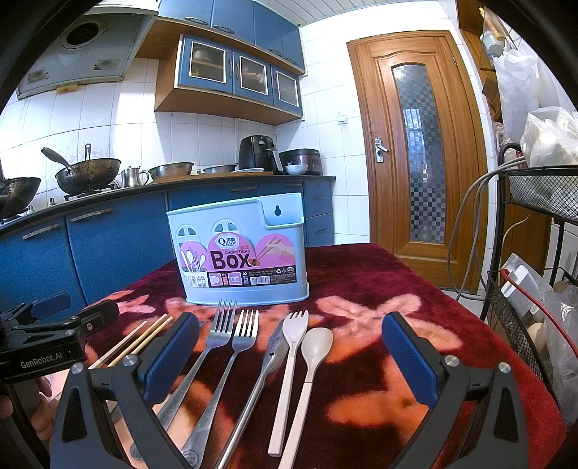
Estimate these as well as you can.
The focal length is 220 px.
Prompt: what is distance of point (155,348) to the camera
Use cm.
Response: 7.2 centimeters.

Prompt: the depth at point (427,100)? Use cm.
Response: 101.3 centimeters.

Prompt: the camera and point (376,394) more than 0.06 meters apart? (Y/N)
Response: Y.

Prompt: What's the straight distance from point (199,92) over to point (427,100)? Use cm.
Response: 141.3 centimeters.

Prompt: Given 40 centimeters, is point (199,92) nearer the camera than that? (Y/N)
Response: N.

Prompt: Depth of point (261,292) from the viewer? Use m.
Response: 0.296 meters.

